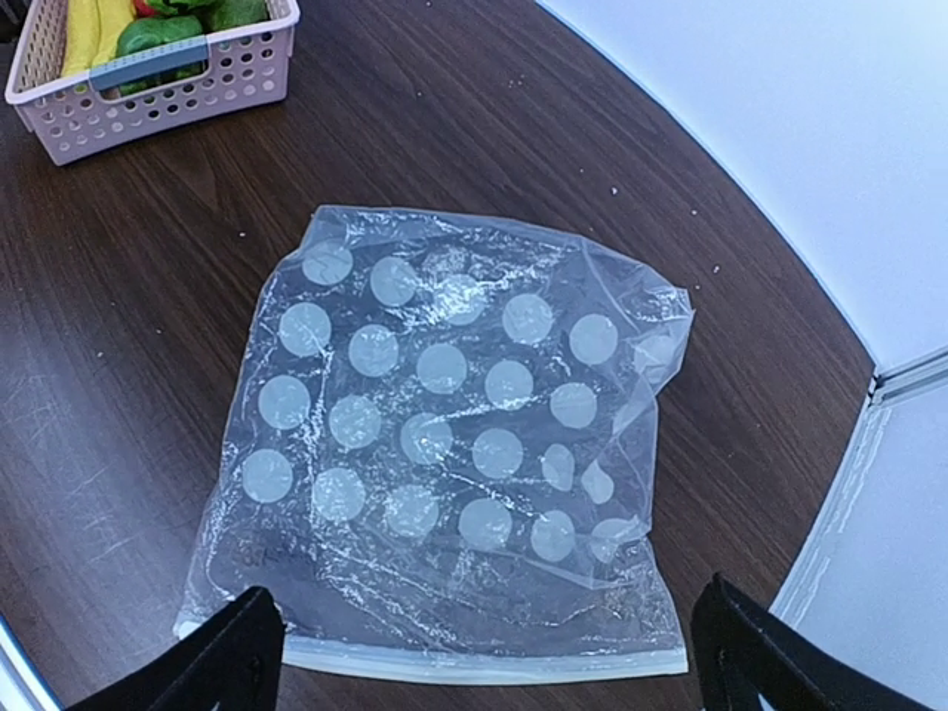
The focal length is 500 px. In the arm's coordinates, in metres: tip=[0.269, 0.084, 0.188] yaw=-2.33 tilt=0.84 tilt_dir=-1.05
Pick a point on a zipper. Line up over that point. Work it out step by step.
Zipper: pixel (489, 661)
Spot straight below the gripper: (390, 574)
Offset right in the picture ≈ 0.052 m
Offset up in the picture ≈ -0.049 m
Picture right, in the arm's axes = (cos(yaw), sin(yaw)) = (cos(-2.33), sin(-2.33)) = (-0.688, -0.725)
Picture up, in the arm's axes = (-sin(yaw), cos(yaw)) = (0.725, -0.688)
Move = offset right × picture right + offset up × picture up = 0.052 × (-0.688, -0.725) + (-0.049) × (0.725, -0.688) = (-0.071, -0.004) m
Goal = tip + move = (0.269, 0.084) + (-0.071, -0.004) = (0.198, 0.080) m
Length of the move = √((-0.071)² + (-0.004)²) = 0.071 m
Lined up before the move (within 0.02 m)? 0.071 ≥ 0.02, so no
